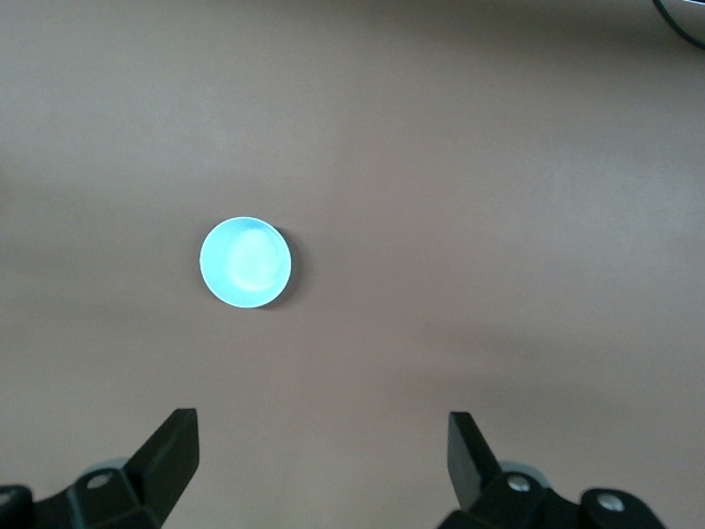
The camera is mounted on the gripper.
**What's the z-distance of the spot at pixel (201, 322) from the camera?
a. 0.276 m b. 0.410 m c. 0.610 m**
c.

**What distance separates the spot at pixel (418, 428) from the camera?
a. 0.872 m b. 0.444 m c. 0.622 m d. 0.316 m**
c.

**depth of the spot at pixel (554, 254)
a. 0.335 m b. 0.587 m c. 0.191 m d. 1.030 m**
b.

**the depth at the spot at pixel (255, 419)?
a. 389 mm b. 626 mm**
b.

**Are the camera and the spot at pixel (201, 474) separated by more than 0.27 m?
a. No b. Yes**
b.

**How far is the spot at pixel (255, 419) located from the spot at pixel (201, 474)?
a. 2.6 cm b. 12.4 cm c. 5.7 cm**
b.

